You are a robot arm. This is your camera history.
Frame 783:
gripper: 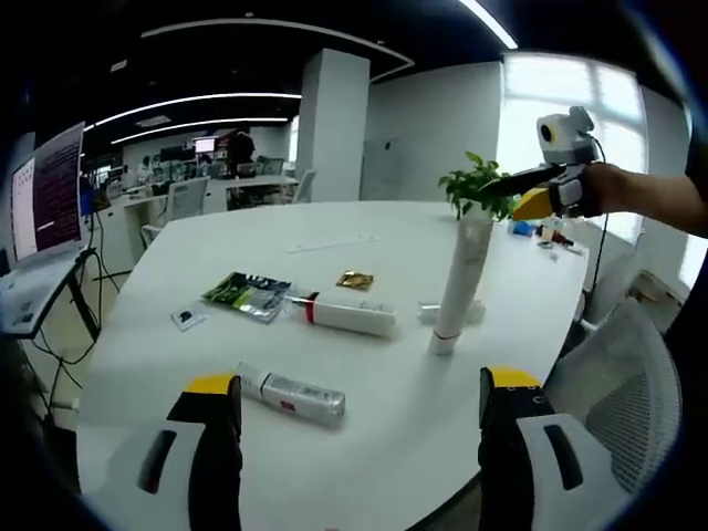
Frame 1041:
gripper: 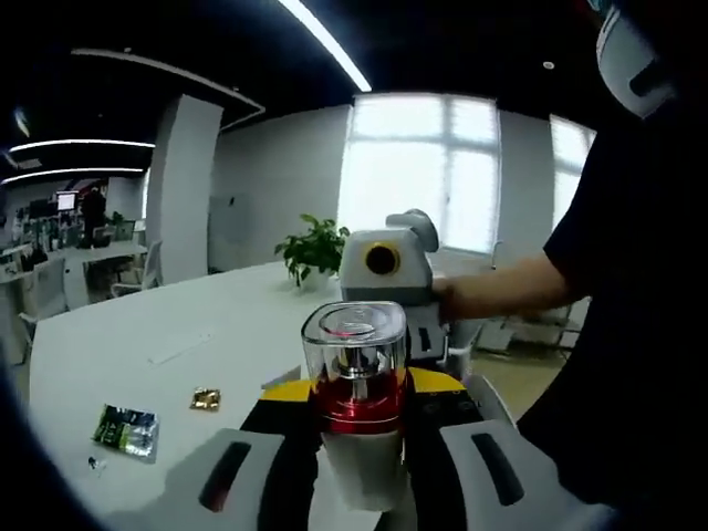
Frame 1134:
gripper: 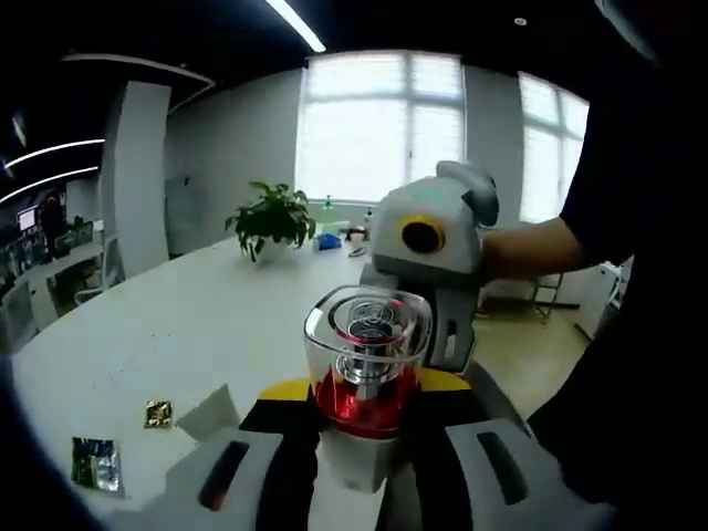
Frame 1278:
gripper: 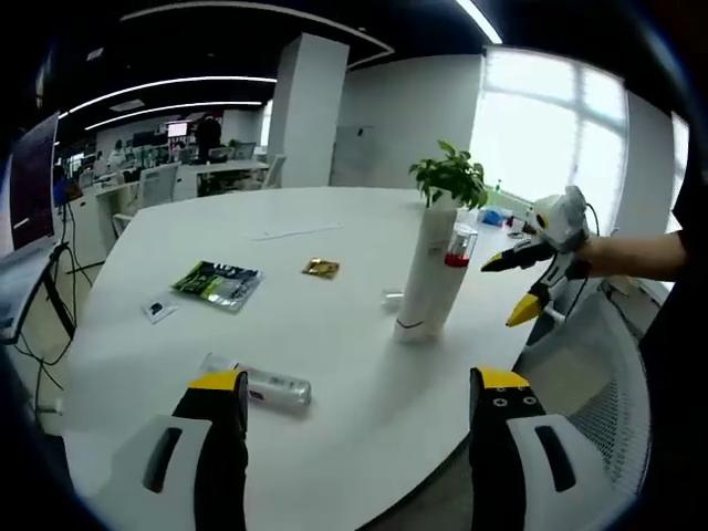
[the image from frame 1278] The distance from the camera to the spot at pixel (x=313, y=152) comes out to 2847 mm.
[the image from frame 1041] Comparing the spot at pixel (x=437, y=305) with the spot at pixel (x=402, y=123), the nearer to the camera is the spot at pixel (x=437, y=305).
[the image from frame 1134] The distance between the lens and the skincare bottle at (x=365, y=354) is 74 mm.
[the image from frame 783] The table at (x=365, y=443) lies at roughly 180 mm from the camera.
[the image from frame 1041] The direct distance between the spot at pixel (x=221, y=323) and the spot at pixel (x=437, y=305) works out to 730 mm.
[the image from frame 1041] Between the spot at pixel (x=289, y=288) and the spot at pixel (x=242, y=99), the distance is 2940 mm.
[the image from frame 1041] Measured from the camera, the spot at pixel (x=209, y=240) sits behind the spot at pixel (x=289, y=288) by 2370 mm.
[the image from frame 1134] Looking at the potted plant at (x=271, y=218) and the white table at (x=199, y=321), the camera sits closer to the white table.
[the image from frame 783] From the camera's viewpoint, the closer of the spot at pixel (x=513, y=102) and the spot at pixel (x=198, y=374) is the spot at pixel (x=198, y=374).
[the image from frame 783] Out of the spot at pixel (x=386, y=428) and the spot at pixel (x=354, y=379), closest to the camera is the spot at pixel (x=386, y=428).
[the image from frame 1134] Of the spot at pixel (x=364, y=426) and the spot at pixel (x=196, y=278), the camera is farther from the spot at pixel (x=196, y=278).
